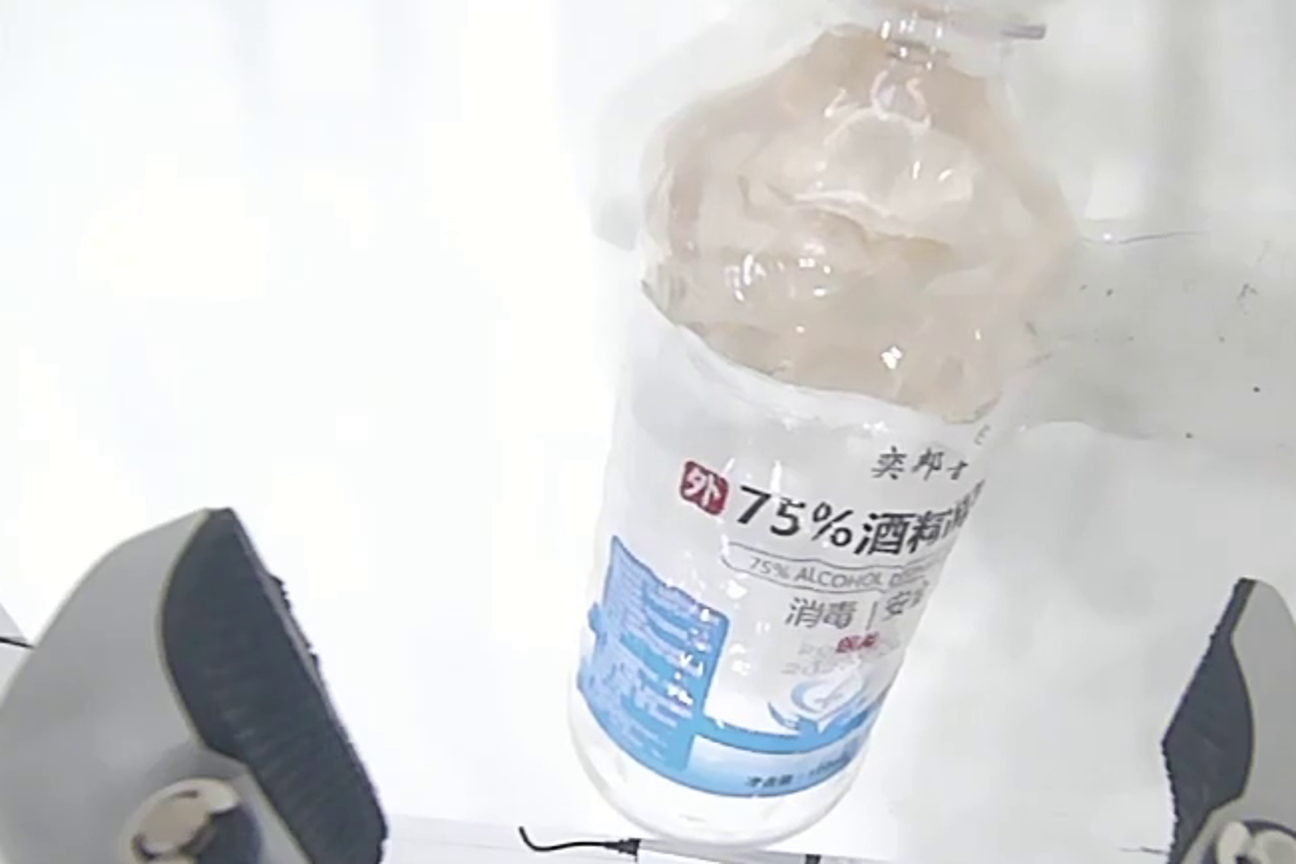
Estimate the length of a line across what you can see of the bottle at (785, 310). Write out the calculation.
Real span: about 5.6 cm
Endpoints: (641, 280), (1032, 363)
Span in the image = sqrt((1032 - 641)^2 + (363 - 280)^2) = 400 px
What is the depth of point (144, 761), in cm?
8.9
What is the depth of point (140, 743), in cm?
8.9
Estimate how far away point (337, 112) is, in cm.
17.0
